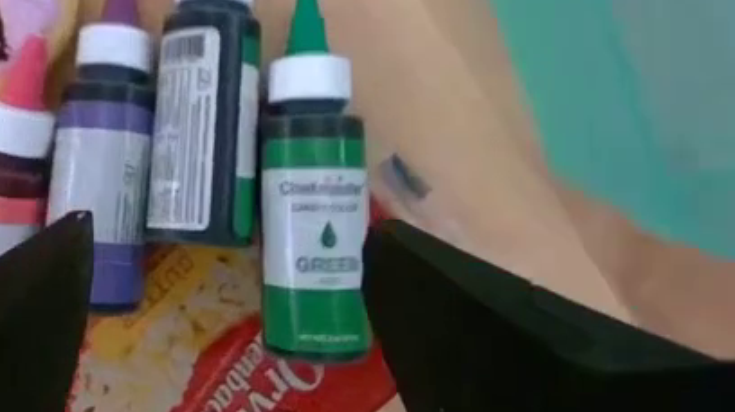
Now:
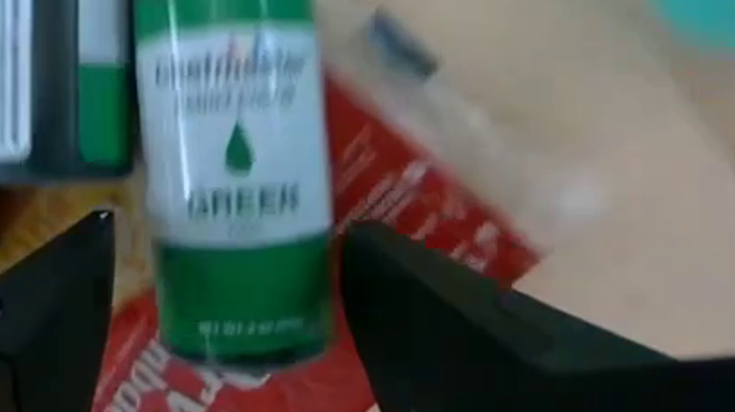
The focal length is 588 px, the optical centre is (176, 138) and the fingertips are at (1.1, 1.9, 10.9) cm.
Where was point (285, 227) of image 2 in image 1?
[352, 281]
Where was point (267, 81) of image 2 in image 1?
[343, 199]
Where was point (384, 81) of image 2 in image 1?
[397, 198]
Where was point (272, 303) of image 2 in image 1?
[343, 324]
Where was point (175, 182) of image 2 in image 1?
[287, 251]
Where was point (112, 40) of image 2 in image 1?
[249, 166]
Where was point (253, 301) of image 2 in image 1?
[332, 322]
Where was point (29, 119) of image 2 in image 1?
[209, 208]
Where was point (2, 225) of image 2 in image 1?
[148, 270]
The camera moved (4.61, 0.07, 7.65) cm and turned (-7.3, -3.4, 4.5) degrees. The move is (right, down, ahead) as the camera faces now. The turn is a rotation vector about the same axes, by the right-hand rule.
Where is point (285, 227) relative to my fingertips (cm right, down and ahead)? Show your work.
Same point in image 1: (352, 281)
Lens distortion: small
With the camera's turn undone = (352, 281) rotated by (7.3, 3.4, -4.5) degrees = (394, 190)
Shift in x = 394 − 285 = 109 px
Pixels from centre = 394 − 176 = 218 px
Depth = (focal length × move right − pixels from centre × move ahead) ÷ shift = (588 × 4.61 − 218 × 7.65) ÷ 109 = (2710.68 − 1667.7) ÷ 109 = 1042.98 ÷ 109 = 9.6 cm
Right of the camera = (x − centre x) × depth ÷ focal length = (285 − 176) × 9.6 ÷ 588 = 1.8 cm
Down from the camera = (y − centre y) × depth ÷ focal length = (227 − 138) × 9.6 ÷ 588 = 1.5 cm
From the fingertips = (right, down, depth) − fingertips = (1.8, 1.5, 9.6) − (1.1, 1.9, 10.9) = (0.7, -0.4, -1.3) cm
Would the fingertips close on that exact spot? yes
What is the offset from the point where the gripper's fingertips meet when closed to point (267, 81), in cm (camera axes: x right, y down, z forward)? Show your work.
Same point in image 1: (343, 199)
Lens distortion: small
With the camera's turn undone = (343, 199) rotated by (7.3, 3.4, -4.5) degrees = (382, 109)
Shift in x = 382 − 267 = 115 px
Pixels from centre = 382 − 176 = 206 px
Depth = (focal length × move right − pixels from centre × move ahead) ÷ shift = (588 × 4.61 − 206 × 7.65) ÷ 115 = (2710.68 − 1575.9) ÷ 115 = 1134.78 ÷ 115 = 9.9 cm
Right of the camera = (x − centre x) × depth ÷ focal length = (267 − 176) × 9.9 ÷ 588 = 1.5 cm
Down from the camera = (y − centre y) × depth ÷ focal length = (81 − 138) × 9.9 ÷ 588 = -1.0 cm
From the fingertips = (right, down, depth) − fingertips = (1.5, -1.0, 9.9) − (1.1, 1.9, 10.9) = (0.4, -2.9, -1.0) cm
Would the fingertips close on that exact spot? no
